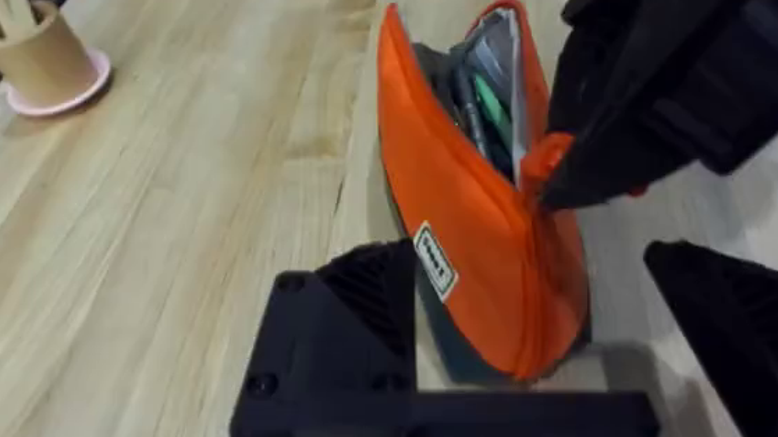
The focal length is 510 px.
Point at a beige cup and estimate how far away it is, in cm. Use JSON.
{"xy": [41, 61], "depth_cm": 37.4}
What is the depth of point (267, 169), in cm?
35.7
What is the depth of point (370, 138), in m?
0.367
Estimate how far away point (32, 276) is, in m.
0.316
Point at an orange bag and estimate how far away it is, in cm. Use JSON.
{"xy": [498, 248], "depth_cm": 20.8}
